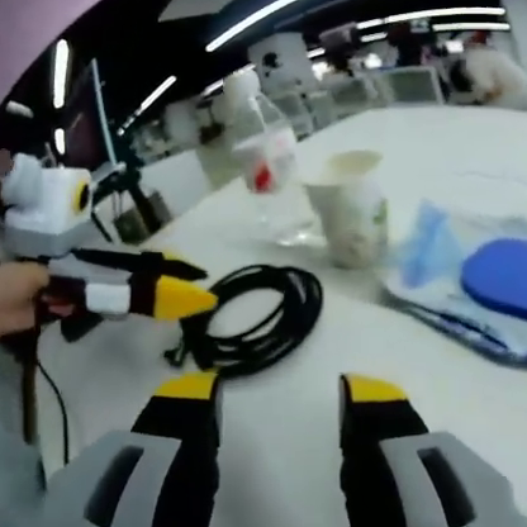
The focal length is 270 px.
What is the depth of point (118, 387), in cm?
18.7
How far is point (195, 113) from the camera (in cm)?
458.6
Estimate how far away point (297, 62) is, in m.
4.091
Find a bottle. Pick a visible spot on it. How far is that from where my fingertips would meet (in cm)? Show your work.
Where the fingertips would meet: pixel (298, 366), depth ≈ 12.8 cm
Bottle: pixel (261, 137), depth ≈ 21.4 cm
Ahead = object depth - fingertip depth = 21.4 - 12.8 = 8.6 cm
Right of the fingertips ≈ -2.4 cm
Down from the fingertips ≈ -15.8 cm
Total distance = √(ahead² + right² + down²) = √(8.6² + (-2.4)² + (-15.8)²) = 18.1 cm
